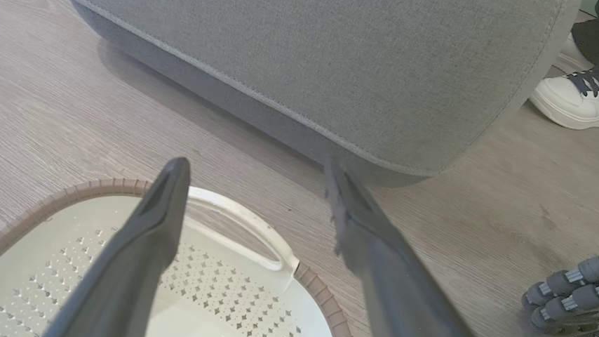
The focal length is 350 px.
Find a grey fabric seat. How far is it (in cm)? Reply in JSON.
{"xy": [355, 8], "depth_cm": 27.5}
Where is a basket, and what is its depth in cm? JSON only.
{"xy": [249, 330], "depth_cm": 29.9}
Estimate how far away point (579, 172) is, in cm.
61.5
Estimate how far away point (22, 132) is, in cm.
43.0
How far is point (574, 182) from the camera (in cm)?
59.2
